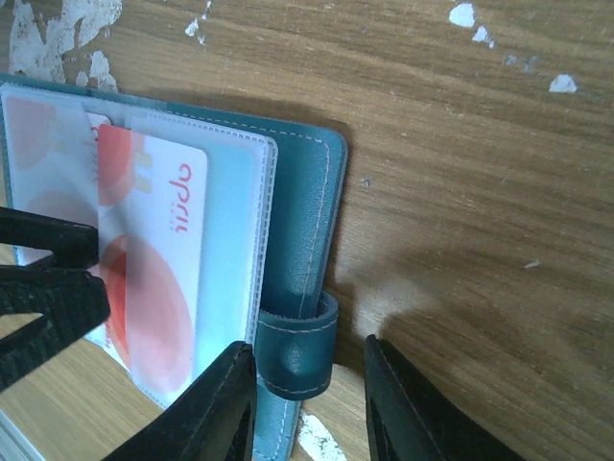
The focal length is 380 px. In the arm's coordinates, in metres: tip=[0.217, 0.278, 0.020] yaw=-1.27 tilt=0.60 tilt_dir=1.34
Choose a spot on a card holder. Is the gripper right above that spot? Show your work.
Card holder: at (297, 321)
Spot straight below the gripper: (310, 361)
Gap right in the image ≈ 0.000 m
Gap up in the image ≈ 0.013 m
Image right, in the arm's axes = (cos(yaw), sin(yaw)) = (cos(-1.27), sin(-1.27)) = (0.296, -0.955)
Image up, in the arm's axes = (-sin(yaw), cos(yaw)) = (0.955, 0.296)
Move = gap right · image right + gap up · image up = 0.000 · (0.296, -0.955) + 0.013 · (0.955, 0.296) = (0.012, 0.004) m
New position = tip + move = (0.217, 0.278) + (0.012, 0.004) = (0.229, 0.282) m
Length of the move = √(0.012² + 0.004²) = 0.013 m
Lined up (within 0.02 m)? 0.013 < 0.02, so yes
